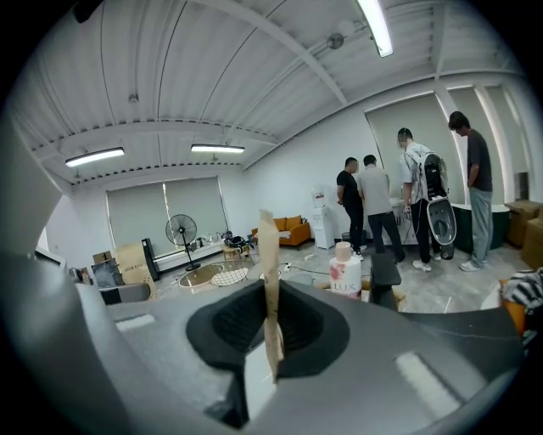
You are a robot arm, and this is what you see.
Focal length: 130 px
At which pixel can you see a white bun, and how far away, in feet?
I don't see a white bun.
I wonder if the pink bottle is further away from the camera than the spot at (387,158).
Nope
